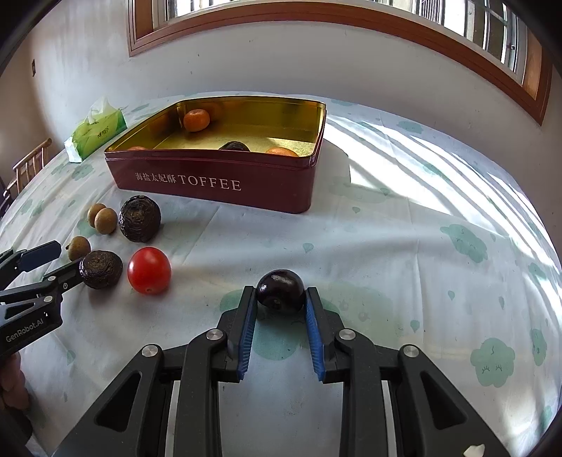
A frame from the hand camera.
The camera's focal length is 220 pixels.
Prompt: If the camera image were flipped horizontally, on which side of the dark round fruit located at column 280, row 291 would the red cherry tomato located at column 149, row 270 appear, left or right?
Response: right

Prompt: With left and right reversed by mistake, which of the dark round fruit located at column 280, row 291 or the red cherry tomato located at column 149, row 270 would be picked as 'the one on the left'?
Response: the dark round fruit

Prompt: In a re-render with exponential distance fog, which would show stronger contrast, the dark round fruit located at column 280, row 291 or the orange located at column 196, row 119?
Response: the dark round fruit

Prompt: Would an on-camera flash light the orange located at column 196, row 119 more strongly than the dark round fruit located at column 280, row 291?
Response: no

Prompt: If a scanner read this picture from top to bottom, which of the red cherry tomato located at column 149, row 270 or the orange located at column 196, row 119 would get scanned last?
Response: the red cherry tomato

Prompt: If this photo were placed immediately to the left of another photo, would the orange located at column 196, row 119 be closer to the join than to this photo's outer edge?
Response: no

